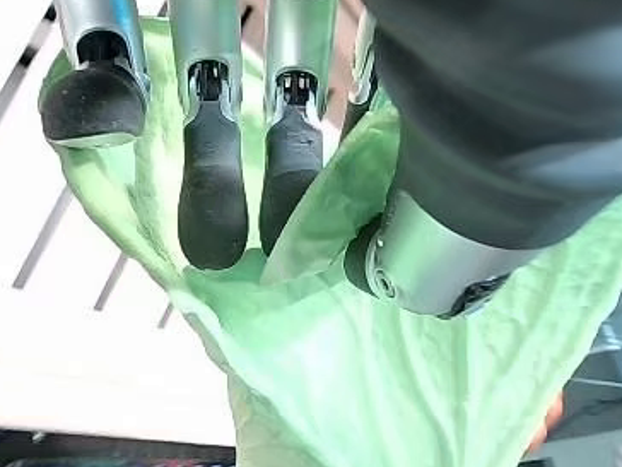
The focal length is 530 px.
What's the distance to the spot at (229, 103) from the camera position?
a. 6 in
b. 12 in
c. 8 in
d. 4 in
a. 6 in
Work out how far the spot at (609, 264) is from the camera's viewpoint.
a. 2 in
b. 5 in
b. 5 in
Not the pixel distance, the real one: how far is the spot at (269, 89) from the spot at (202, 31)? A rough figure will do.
1 in
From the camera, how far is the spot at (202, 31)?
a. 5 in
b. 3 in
a. 5 in
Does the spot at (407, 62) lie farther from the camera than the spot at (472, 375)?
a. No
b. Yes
a. No
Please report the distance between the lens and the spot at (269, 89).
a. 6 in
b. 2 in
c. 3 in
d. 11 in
a. 6 in
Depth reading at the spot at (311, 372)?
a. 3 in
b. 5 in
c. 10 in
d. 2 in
b. 5 in
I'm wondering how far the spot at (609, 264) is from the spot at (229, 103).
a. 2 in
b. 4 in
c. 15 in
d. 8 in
b. 4 in
